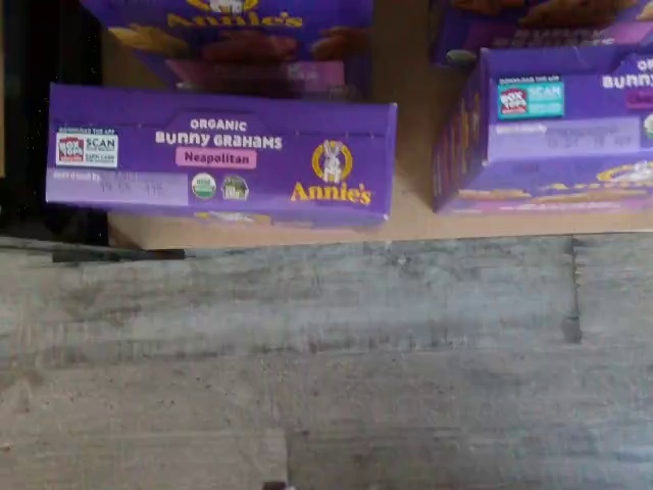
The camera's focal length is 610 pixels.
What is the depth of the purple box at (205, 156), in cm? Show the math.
Real size ≈ 13.5 cm
Opposite edges: (49, 147), (393, 167)
Size in the image = √((393 - 49)² + (167 - 147)²) = 345 px
Distance = focal length · real size / size in the image = 610 · 13.5 / 345 = 23.9 cm
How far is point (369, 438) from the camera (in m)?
0.50
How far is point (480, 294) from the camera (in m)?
0.50
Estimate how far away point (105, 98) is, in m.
0.24
